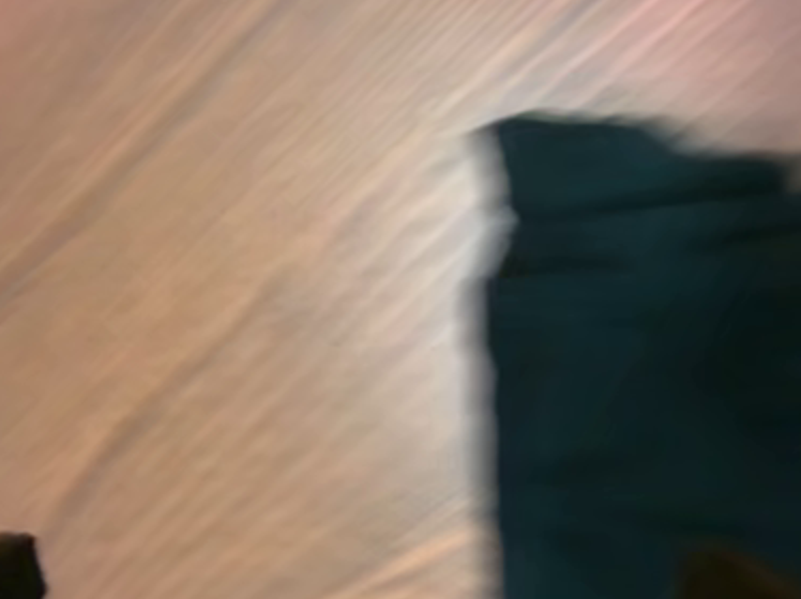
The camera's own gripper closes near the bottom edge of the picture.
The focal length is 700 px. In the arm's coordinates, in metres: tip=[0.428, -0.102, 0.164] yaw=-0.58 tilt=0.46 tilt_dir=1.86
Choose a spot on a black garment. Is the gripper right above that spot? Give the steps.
Black garment: pixel (712, 302)
Where the gripper would land: (526, 352)
Gap right in the image ≈ 0.061 m
Gap up in the image ≈ 0.022 m
Image right, in the arm's axes = (cos(yaw), sin(yaw)) = (cos(-0.58), sin(-0.58)) = (0.836, -0.548)
Image up, in the arm's axes = (-sin(yaw), cos(yaw)) = (0.548, 0.836)
Move = gap right · image right + gap up · image up = 0.061 · (0.836, -0.548) + 0.022 · (0.548, 0.836) = (0.063, -0.015) m
Target = tip + move = (0.428, -0.102) + (0.063, -0.015) = (0.491, -0.117) m
Length of the move = √(0.063² + (-0.015)²) = 0.065 m
Lined up (within 0.02 m)? 0.065 ≥ 0.02, so no
